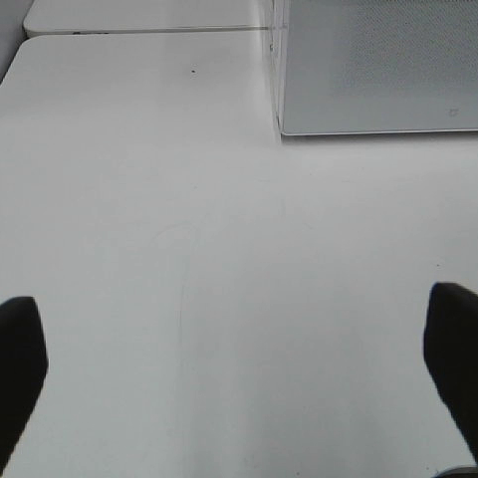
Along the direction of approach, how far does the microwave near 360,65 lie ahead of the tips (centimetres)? 37.7 cm
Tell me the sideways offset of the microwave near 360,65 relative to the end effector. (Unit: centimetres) right: 12.2 cm
